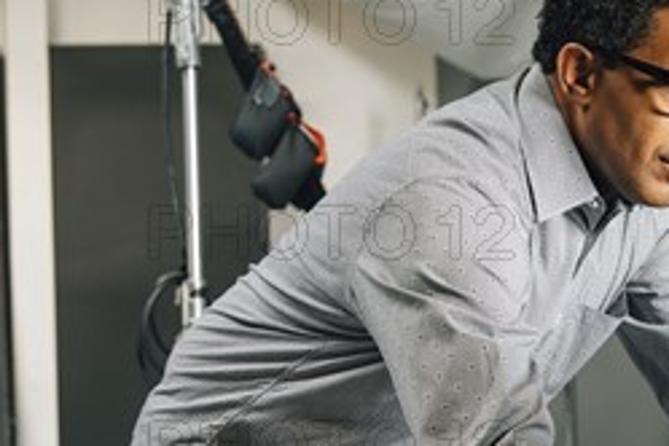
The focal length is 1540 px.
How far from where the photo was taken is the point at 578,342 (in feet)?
5.23

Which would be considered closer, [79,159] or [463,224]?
[463,224]

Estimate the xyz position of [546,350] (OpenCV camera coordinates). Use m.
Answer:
(0.21, 0.13, 1.55)

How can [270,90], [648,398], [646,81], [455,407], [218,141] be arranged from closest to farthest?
1. [455,407]
2. [646,81]
3. [270,90]
4. [648,398]
5. [218,141]

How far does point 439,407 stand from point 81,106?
5267 mm

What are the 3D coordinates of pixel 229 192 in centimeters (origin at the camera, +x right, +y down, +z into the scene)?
(-42, -12, 624)

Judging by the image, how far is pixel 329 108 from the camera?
6.46 meters

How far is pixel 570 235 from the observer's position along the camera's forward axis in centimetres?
145

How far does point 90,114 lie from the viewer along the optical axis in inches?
246

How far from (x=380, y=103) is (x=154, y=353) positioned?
364cm

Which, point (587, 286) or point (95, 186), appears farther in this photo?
point (95, 186)

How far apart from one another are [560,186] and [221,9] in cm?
199

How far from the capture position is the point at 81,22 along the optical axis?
20.8ft

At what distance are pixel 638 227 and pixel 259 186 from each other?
1855 mm

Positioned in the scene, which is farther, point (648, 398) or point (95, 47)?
point (95, 47)

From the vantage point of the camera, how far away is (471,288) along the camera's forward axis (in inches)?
46.6

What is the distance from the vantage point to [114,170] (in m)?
6.24

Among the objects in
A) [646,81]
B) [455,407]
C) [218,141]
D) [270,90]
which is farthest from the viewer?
[218,141]

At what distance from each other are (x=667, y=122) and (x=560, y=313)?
235mm

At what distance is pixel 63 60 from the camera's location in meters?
6.27

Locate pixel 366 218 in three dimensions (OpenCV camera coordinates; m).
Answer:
(0.03, 0.00, 1.36)

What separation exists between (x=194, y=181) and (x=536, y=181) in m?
1.70

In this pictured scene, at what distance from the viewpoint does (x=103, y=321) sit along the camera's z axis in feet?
20.4
